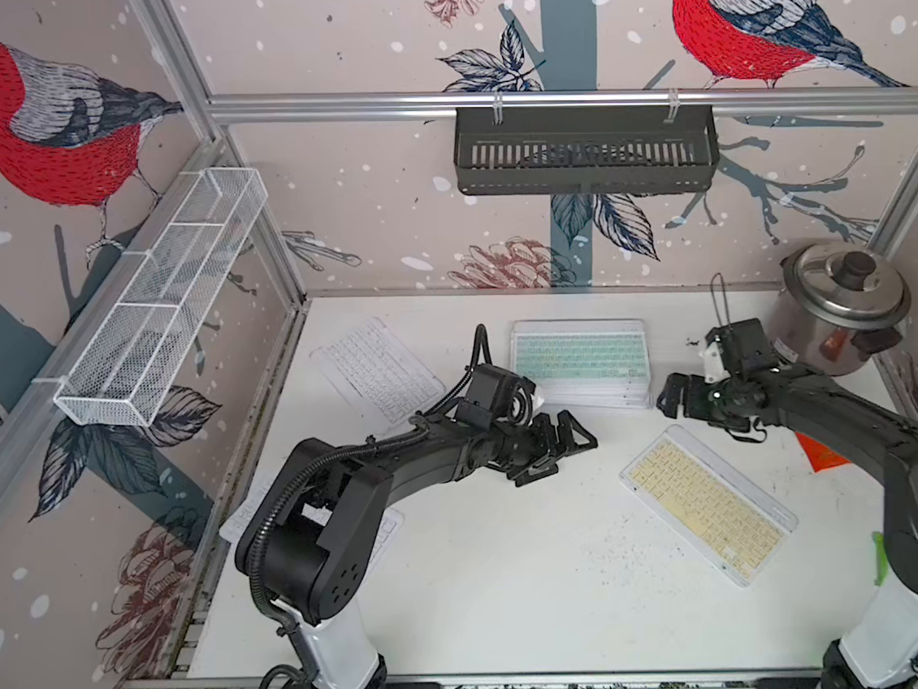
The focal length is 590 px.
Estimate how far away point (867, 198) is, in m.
1.10
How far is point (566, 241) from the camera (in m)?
1.20
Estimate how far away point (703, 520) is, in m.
0.91
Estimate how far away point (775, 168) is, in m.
1.07
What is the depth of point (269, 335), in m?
1.20
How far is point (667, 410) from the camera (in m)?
0.88
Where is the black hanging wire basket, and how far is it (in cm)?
(552, 158), 106.7 cm
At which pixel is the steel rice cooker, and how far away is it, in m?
(842, 289), 0.966 m
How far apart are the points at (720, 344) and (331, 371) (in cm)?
71.4
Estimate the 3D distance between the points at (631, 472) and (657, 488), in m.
0.05
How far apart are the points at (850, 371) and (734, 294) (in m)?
0.27
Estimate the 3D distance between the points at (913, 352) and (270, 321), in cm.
125.8
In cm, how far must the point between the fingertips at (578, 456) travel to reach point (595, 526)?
11.3
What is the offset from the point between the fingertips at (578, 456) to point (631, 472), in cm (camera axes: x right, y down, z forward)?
9.1, 3.9, 6.2
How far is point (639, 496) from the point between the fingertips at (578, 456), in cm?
12.9
